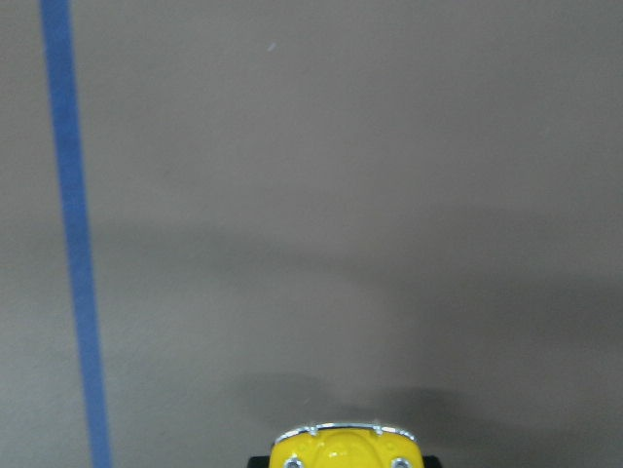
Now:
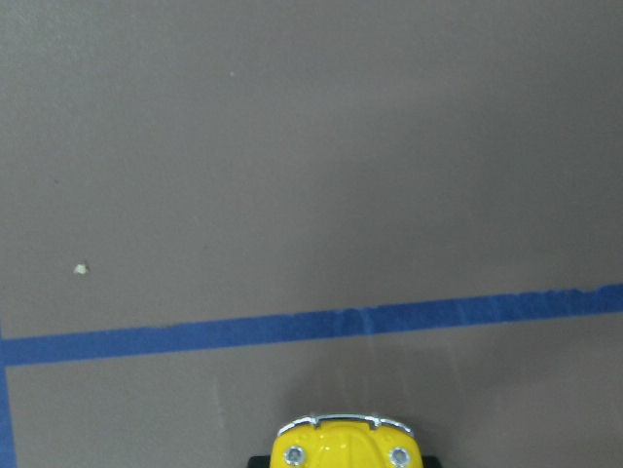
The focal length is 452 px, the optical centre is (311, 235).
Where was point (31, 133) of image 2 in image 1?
[139, 400]
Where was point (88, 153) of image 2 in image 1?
[182, 421]
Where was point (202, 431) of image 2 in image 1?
out of view
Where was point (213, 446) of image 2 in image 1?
out of view
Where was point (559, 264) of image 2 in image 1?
out of view
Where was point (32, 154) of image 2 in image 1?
[139, 412]
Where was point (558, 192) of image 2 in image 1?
out of view
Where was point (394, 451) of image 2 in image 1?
moved
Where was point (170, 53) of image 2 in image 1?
[258, 373]
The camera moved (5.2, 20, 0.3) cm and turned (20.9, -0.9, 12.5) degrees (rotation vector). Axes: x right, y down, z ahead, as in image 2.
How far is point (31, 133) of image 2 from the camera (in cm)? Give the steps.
In image 1: (139, 400)
Lens distortion: small
Corrected for the turn = (139, 400) rotated by (-20.9, 0.9, -12.5) degrees = (174, 670)
Disparity in y = 670 - 133 = 537 px
Pixels from centre = 670 - 235 = 435 px
Depth = (focal length * move down - pixels from centre * move ahead) / disparity = (452 * 20 - 435 * 0.3) / 537 = (9040 - 130.5) / 537 = 8909.5 / 537 = 16.6 cm
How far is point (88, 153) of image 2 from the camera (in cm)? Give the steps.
In image 1: (182, 421)
Lens distortion: small
Corrected for the turn = (182, 421) rotated by (-20.9, 0.9, -12.5) degrees = (231, 691)
Disparity in y = 691 - 153 = 538 px
Pixels from centre = 691 - 235 = 456 px
Depth = (focal length * move down - pixels from centre * move ahead) / disparity = (452 * 20 - 456 * 0.3) / 538 = (9040 - 136.8) / 538 = 8903.2 / 538 = 16.5 cm
